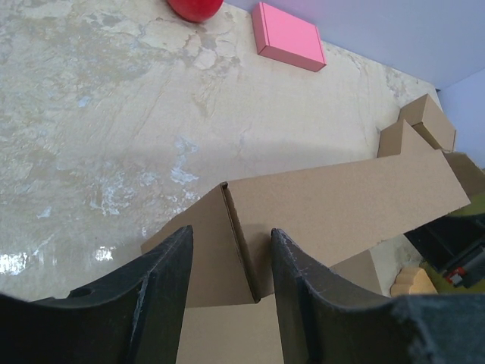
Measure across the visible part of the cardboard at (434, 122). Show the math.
Actual span ≈ 12.3 cm
Edge pixels: (409, 103), (455, 139)
Span in the image = √((455 - 409)² + (139 - 103)²) = 58 px
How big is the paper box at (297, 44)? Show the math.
Actual span ≈ 13.4 cm
Edge pixels: (253, 25), (324, 56)
Span in the image = √((324 - 253)² + (56 - 25)²) = 77 px
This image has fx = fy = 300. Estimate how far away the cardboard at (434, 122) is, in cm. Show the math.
Distance = focal length · actual span / span in the image = 300 · 12.3 / 58 = 63.6 cm
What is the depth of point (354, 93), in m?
0.576
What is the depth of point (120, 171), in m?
0.299
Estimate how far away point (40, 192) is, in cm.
25.7
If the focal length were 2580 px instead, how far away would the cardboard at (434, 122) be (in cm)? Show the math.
Distance = focal length · actual span / span in the image = 2580 · 12.3 / 58 = 547.1 cm
